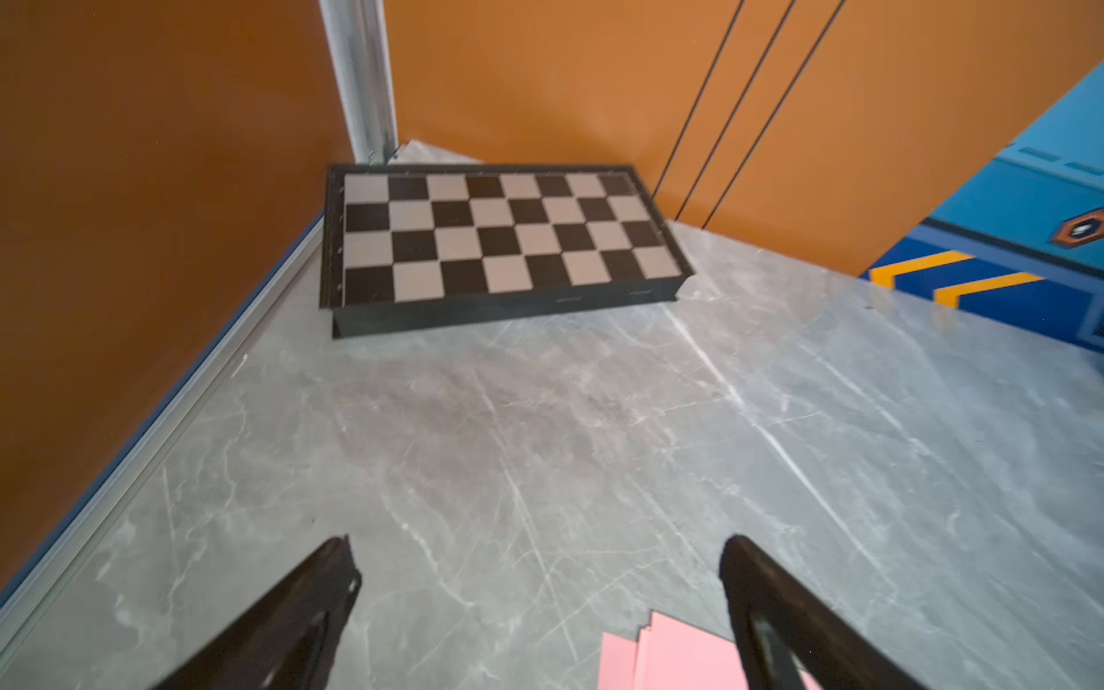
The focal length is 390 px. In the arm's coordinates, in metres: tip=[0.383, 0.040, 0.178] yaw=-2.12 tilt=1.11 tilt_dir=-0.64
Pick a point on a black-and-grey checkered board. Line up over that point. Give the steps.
Black-and-grey checkered board: at (495, 238)
Going straight down, the gripper lands at: (489, 607)
Error right in the image ≈ -0.017 m
Error up in the image ≈ 0.249 m
Image right, in the arm's axes = (cos(yaw), sin(yaw)) = (cos(-2.12), sin(-2.12)) = (-0.522, -0.853)
Image up, in the arm's axes = (-sin(yaw), cos(yaw)) = (0.853, -0.522)
Move = error right × image right + error up × image up = -0.017 × (-0.522, -0.853) + 0.249 × (0.853, -0.522) = (0.221, -0.115) m
Goal = tip + move = (0.383, 0.040) + (0.221, -0.115) = (0.604, -0.075) m
Length of the move = √(0.221² + (-0.115)²) = 0.249 m
Already lined up (within 0.02 m)? 0.249 ≥ 0.02, so no
